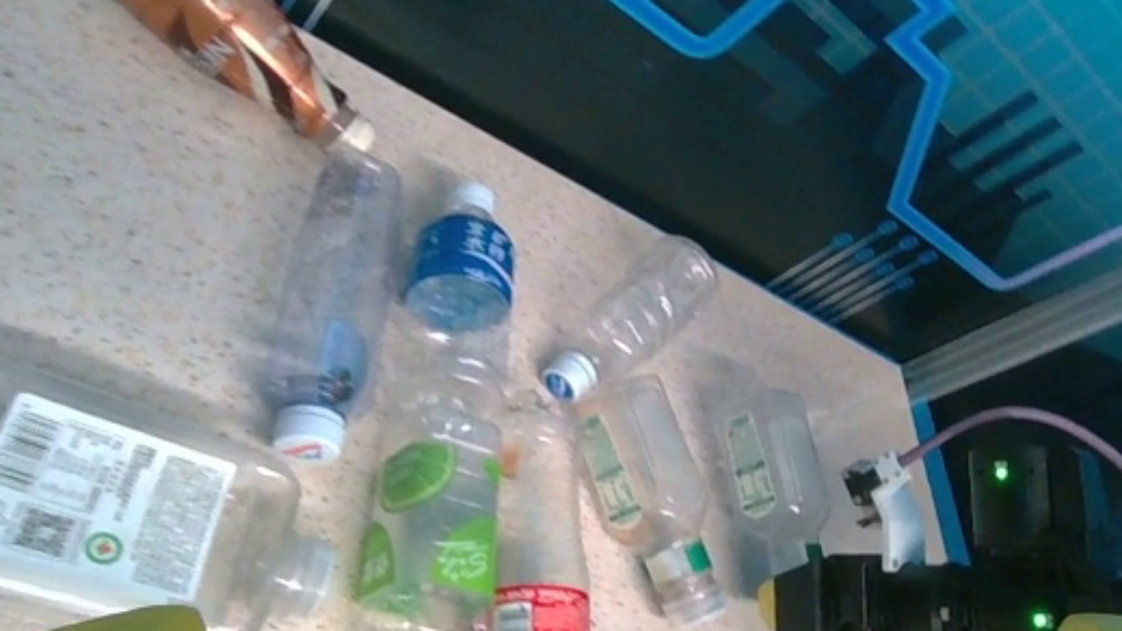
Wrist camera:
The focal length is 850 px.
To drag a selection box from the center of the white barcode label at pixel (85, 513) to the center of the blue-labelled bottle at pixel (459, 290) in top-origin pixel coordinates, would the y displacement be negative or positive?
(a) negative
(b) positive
a

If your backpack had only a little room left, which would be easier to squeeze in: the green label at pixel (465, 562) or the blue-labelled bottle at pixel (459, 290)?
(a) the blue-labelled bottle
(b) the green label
b

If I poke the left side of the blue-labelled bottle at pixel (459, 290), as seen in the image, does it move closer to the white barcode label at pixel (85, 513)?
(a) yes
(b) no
b

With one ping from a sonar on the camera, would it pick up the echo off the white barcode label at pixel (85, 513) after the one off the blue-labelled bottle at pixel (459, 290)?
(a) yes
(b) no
b

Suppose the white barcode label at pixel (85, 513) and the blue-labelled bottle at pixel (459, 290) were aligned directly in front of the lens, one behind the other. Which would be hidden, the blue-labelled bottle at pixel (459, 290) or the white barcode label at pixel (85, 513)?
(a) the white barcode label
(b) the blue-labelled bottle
b

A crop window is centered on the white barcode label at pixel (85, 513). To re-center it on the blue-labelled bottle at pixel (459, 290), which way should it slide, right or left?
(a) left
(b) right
b

